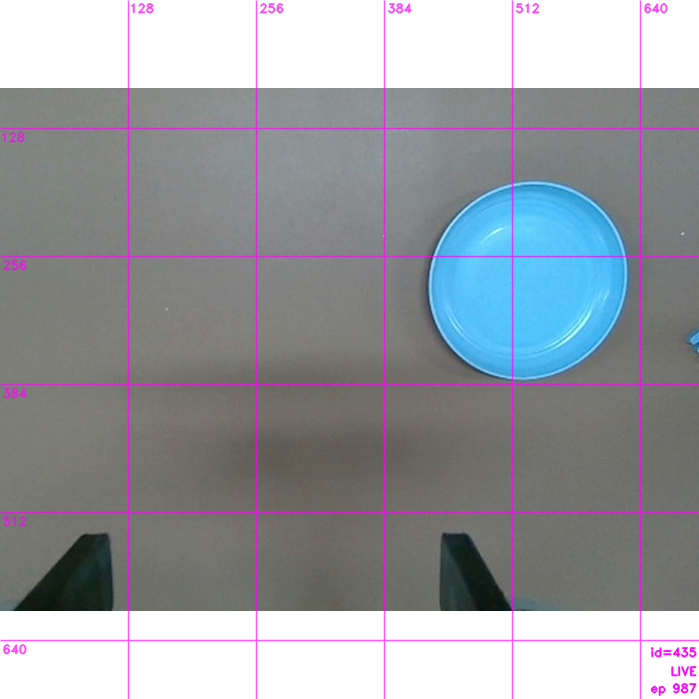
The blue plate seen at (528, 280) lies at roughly 582 mm from the camera.
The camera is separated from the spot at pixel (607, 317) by 580 mm.
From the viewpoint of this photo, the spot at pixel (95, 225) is 552 mm away.
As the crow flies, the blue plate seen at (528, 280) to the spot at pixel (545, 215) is 66 mm.
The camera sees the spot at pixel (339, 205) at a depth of 562 mm.
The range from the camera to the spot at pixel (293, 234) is 565 mm.
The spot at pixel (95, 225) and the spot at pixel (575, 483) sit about 584 mm from each other.
